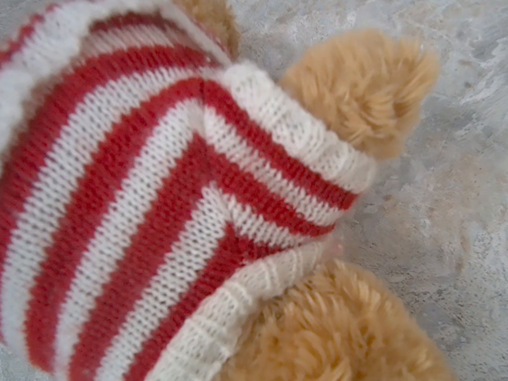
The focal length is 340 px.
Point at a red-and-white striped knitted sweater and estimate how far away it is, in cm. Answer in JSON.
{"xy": [126, 193], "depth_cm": 8.1}
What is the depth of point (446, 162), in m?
0.210
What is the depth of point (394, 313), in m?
0.103
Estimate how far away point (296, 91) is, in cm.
9.5
